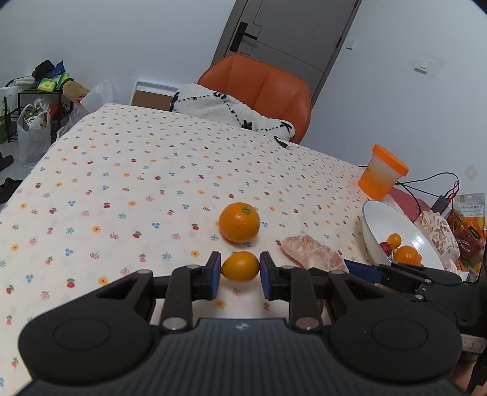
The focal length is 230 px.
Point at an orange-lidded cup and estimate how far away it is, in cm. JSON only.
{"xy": [384, 169], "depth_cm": 41.8}
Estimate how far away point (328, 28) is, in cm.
125.2
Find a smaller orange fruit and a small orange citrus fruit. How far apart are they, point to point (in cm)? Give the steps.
Smaller orange fruit: pixel (240, 267), depth ≈ 14.9 cm
Small orange citrus fruit: pixel (239, 221), depth ≈ 19.7 cm
Offset in the image plane ≈ 2.7 cm
Depth offset = 19.7 − 14.9 = 4.8 cm
Total distance = √(offset in the image plane² + depth offset²) = √(2.7² + 4.8²) = 5.5 cm
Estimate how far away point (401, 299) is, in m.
0.061
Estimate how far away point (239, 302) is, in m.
0.166
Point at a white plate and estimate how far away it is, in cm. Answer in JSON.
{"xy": [381, 220], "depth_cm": 33.5}
